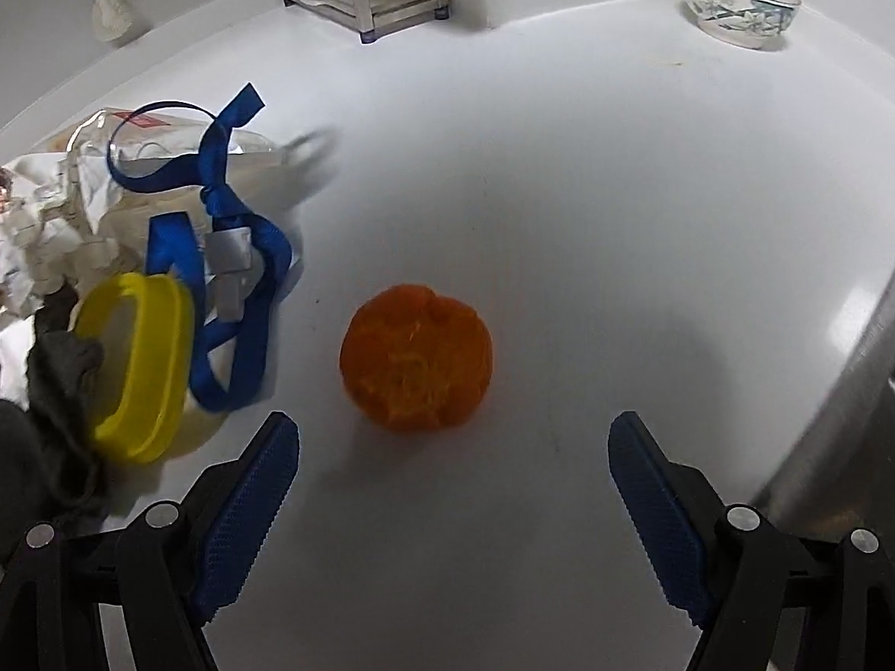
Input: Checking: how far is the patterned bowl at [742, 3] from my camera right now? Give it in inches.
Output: ~10.3 in
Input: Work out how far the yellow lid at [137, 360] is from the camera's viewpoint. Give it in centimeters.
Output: ~12.4 cm
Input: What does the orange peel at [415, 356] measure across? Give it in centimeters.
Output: ~4.4 cm
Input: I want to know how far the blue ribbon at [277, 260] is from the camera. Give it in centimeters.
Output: ~18.0 cm
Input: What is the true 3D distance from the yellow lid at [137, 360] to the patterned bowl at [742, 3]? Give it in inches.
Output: ~17.5 in
